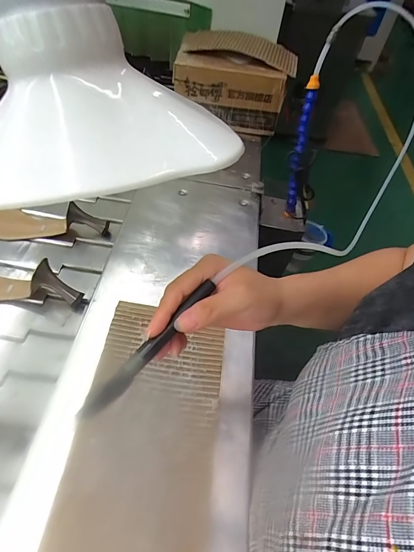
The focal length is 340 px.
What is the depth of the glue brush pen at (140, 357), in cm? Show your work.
Edge pixels: (219, 281), (84, 416)
Real span across the line of sight ≈ 15.1 cm
Span in the image = √((219 - 84)² + (416 - 281)²) = 191 px
Distance = focal length × real span / span in the image = 340 × 15.1 / 191 = 26.9 cm
